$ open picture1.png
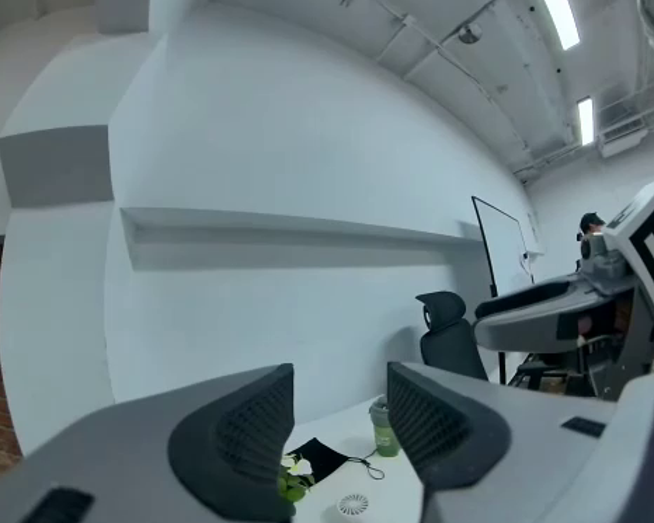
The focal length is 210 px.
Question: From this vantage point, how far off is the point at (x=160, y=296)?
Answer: ~23.3 in.

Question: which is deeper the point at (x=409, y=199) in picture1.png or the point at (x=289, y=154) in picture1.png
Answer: The point at (x=409, y=199) in picture1.png.

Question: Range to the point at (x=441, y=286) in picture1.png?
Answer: ~48.5 in.

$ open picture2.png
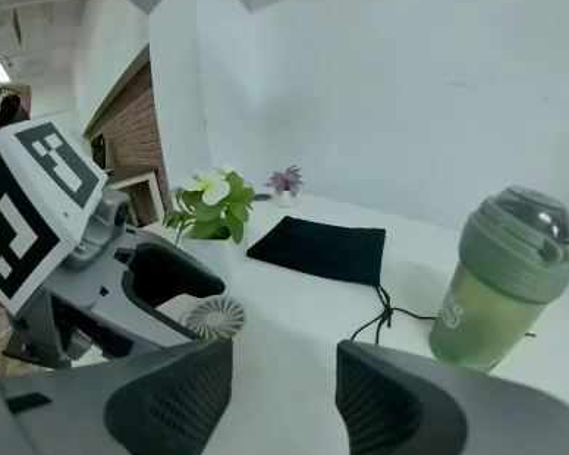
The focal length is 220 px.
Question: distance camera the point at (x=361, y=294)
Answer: ~9.9 in.

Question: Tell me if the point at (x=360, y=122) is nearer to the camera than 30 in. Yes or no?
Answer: Yes.

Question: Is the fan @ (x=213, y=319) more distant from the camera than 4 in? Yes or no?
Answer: Yes.

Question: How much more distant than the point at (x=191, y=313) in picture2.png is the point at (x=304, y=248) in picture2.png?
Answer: ~6.3 in.

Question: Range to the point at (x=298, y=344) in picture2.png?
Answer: ~7.8 in.

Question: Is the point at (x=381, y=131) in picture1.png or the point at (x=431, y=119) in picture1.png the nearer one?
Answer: The point at (x=381, y=131) in picture1.png.

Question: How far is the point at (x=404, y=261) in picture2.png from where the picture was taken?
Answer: ~11.9 in.

